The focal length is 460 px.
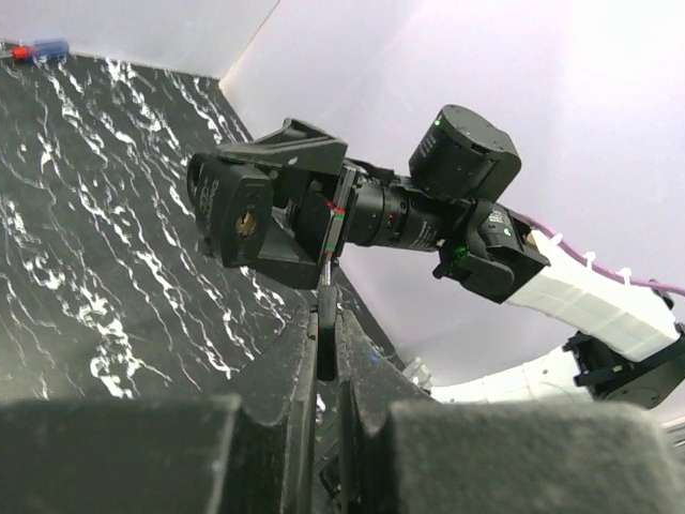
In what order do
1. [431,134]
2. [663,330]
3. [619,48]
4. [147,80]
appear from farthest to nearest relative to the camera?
[147,80]
[619,48]
[663,330]
[431,134]

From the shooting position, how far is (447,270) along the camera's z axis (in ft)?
1.25

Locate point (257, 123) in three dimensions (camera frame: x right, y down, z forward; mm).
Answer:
(-186, -292, 1012)

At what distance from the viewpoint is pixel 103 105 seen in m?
0.72

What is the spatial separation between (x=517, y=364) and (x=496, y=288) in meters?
0.52

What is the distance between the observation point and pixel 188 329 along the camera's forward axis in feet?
1.96

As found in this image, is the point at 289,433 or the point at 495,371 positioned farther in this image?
the point at 495,371

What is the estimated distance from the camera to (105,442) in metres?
0.03

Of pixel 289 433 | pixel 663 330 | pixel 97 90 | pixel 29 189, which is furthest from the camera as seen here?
pixel 97 90

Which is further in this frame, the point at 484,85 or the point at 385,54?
the point at 385,54

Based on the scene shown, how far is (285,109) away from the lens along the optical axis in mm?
970

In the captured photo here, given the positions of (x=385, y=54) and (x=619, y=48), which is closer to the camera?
(x=619, y=48)

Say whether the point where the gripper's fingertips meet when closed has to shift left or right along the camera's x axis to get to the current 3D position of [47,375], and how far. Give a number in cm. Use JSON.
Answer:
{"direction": "left", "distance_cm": 28.8}

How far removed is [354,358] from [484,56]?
0.79 metres

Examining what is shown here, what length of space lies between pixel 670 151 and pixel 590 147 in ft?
0.34

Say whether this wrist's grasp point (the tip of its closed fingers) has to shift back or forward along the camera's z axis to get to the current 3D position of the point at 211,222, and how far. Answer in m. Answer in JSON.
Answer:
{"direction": "forward", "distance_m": 0.110}

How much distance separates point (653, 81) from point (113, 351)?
79.7 centimetres

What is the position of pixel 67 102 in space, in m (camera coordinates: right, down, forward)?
(-0.404, -0.228, 0.669)

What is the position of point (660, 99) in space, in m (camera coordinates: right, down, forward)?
(0.452, -0.224, 0.660)

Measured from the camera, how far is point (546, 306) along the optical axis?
42.3cm

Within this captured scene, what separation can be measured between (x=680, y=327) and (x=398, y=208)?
1.020ft

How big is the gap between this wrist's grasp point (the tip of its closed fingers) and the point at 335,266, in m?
0.18

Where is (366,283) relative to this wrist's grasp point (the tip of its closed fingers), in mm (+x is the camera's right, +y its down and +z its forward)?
(54, 34, 798)

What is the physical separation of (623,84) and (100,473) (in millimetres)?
821

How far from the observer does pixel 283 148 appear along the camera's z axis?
277 mm

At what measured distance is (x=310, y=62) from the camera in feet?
3.02

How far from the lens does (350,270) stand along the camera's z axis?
0.95 metres
